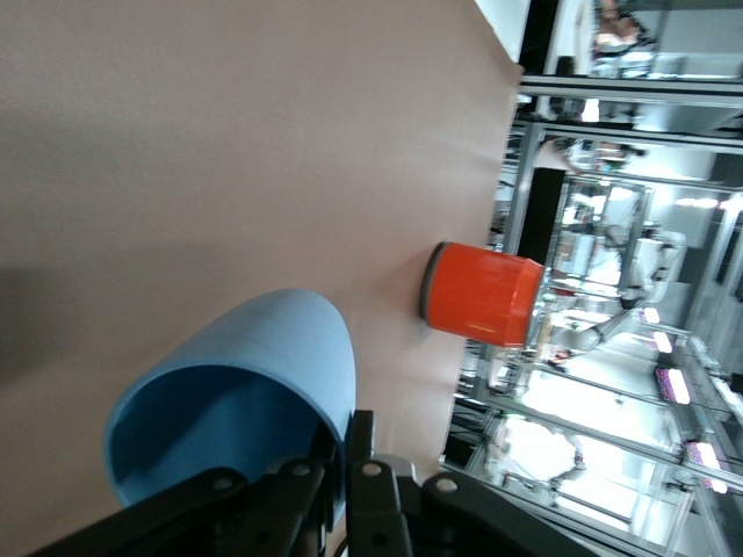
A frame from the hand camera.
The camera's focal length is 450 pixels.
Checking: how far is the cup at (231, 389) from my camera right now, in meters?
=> 0.208 meters
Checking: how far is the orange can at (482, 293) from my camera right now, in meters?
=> 0.804 meters
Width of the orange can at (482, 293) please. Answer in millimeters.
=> 203 millimeters
